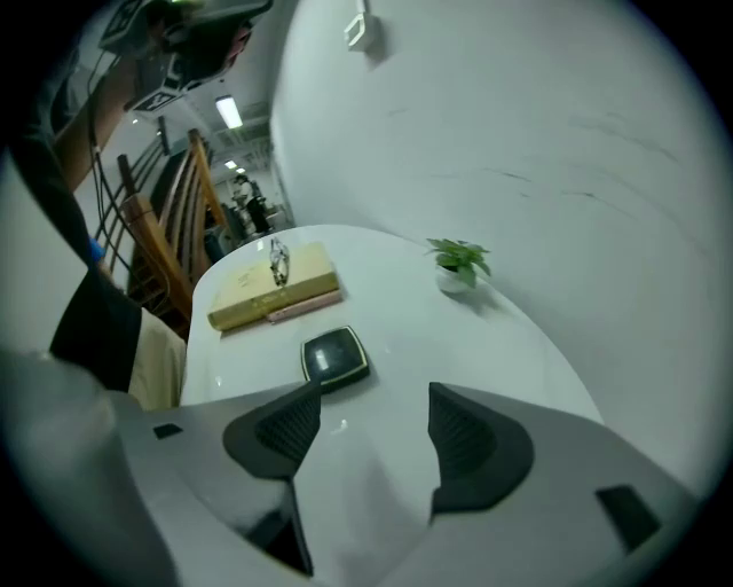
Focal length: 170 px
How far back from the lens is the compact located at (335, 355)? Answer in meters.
approximately 0.179 meters

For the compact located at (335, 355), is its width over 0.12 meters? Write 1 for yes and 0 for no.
0

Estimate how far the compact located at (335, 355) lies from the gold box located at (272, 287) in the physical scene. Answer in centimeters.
approximately 15.7 centimeters

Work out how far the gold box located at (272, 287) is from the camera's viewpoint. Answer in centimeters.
approximately 25.0 centimeters

